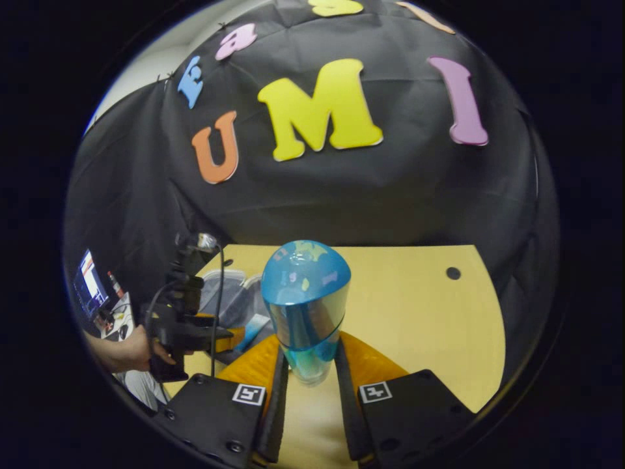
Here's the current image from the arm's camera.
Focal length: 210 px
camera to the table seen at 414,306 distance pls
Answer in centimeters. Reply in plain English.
Measured from the camera, the table seen at 414,306 is 45.6 cm away.
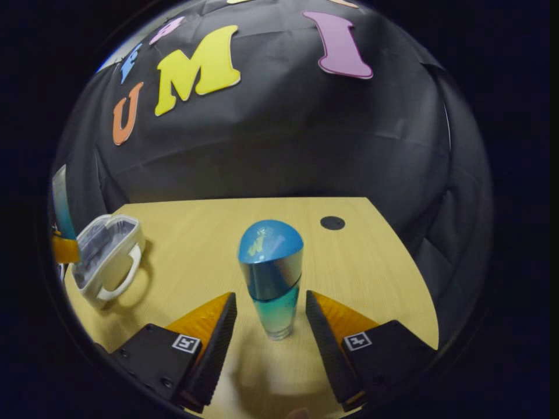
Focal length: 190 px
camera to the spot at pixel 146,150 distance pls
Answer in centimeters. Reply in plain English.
Measured from the camera, the spot at pixel 146,150 is 57.4 cm away.
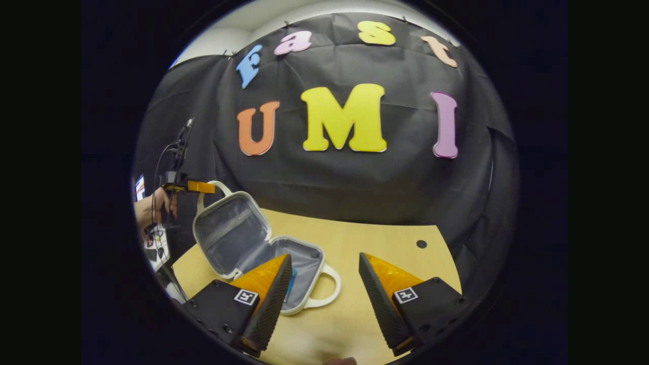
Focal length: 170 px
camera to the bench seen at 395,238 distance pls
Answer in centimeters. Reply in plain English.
Measured from the camera, the bench seen at 395,238 is 63.2 cm away.
